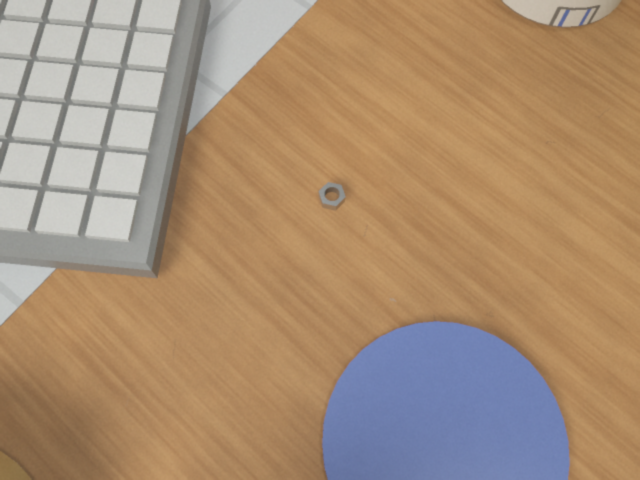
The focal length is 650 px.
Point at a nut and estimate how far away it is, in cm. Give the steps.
Pixel: (334, 189)
Edge pixels: (332, 183), (332, 209)
Span in pixels = 209 - 183 = 26 px
True span: about 1.1 cm
Depth = focal length * true span / span in pixels = 650 * 1.1 / 26 = 27.5 cm
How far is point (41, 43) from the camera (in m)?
0.269
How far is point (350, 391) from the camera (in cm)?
23.4
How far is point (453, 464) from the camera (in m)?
0.225
